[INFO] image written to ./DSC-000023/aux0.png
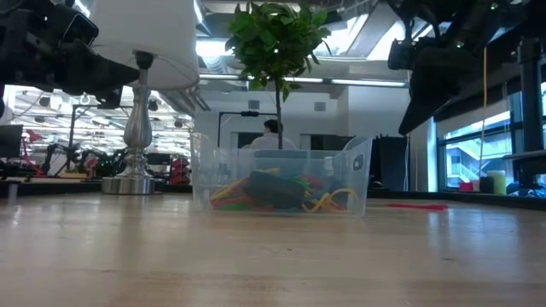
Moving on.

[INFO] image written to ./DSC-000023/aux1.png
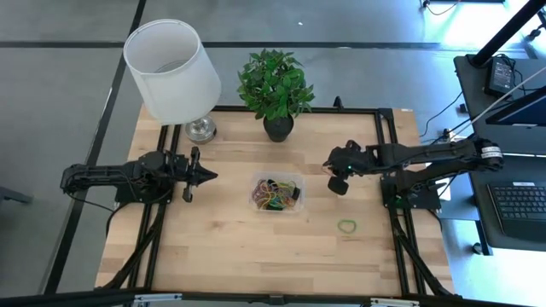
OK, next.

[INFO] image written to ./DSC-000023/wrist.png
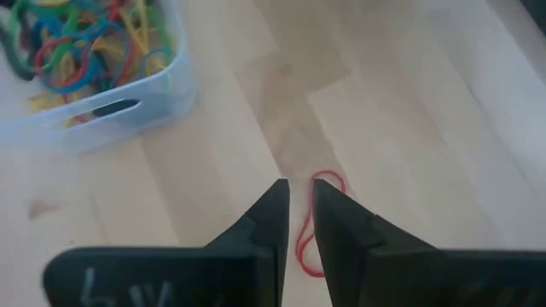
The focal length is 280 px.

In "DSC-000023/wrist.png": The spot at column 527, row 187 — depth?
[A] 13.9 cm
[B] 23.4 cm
B
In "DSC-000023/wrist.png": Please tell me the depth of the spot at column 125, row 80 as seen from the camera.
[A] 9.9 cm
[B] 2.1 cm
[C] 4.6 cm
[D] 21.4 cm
D
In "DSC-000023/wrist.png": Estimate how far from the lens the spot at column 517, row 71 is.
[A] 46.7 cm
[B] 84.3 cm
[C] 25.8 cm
C
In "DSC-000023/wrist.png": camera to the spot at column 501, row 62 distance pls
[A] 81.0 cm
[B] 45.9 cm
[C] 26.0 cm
C
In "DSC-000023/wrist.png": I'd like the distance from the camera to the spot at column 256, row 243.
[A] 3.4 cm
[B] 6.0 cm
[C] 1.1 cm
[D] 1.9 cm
B
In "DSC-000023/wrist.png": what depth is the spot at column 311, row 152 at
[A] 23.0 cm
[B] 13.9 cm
A
